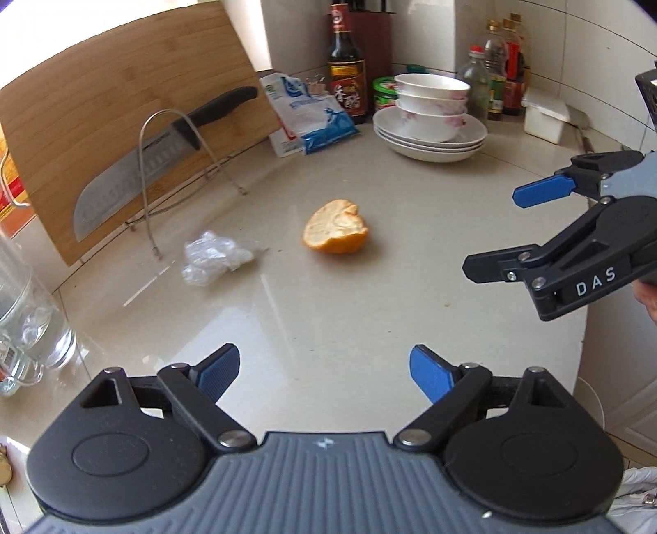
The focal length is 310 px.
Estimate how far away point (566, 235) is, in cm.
11.4
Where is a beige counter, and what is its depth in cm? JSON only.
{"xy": [329, 312], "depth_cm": 25.9}
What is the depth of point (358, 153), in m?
0.453
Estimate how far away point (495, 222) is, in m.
0.318
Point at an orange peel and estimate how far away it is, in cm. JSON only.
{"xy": [336, 233], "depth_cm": 28.4}
